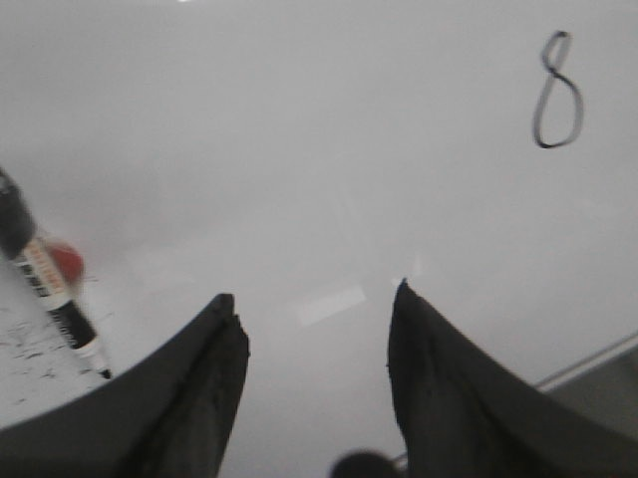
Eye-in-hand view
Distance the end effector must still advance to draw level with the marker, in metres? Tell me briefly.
Around 0.131 m forward.
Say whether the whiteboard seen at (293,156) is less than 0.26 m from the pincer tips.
Yes
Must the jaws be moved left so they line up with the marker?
Yes
